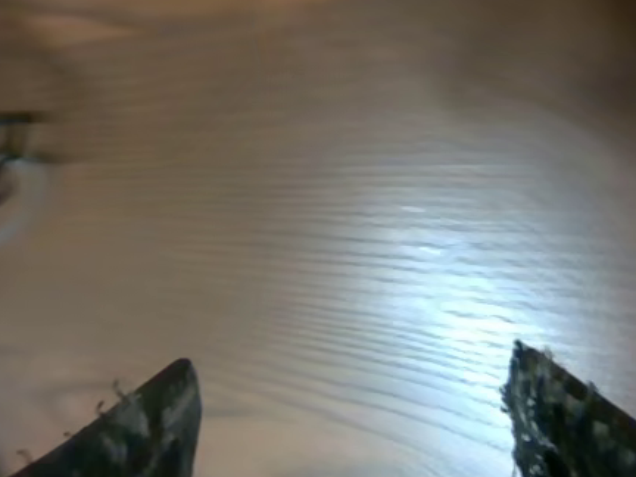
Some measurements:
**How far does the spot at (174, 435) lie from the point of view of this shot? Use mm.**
86 millimeters.

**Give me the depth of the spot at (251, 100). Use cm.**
17.7 centimeters.

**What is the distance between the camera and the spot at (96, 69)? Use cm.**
20.7 centimeters.

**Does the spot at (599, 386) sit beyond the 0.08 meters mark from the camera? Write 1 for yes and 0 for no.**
1

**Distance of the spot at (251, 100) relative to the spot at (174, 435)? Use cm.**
12.5 centimeters.

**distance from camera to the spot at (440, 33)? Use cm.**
13.8 centimeters.

